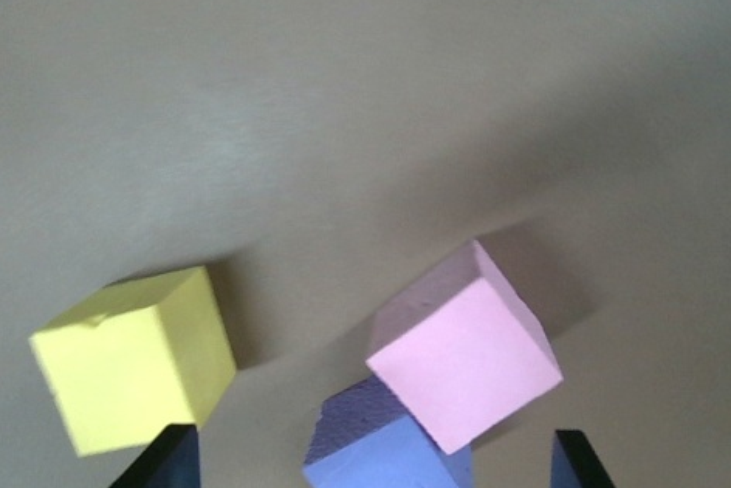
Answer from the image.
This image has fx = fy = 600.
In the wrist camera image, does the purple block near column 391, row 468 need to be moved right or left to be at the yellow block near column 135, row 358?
Left
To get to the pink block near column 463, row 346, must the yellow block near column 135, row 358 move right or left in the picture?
Right
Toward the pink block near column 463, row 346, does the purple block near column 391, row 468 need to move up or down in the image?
Up
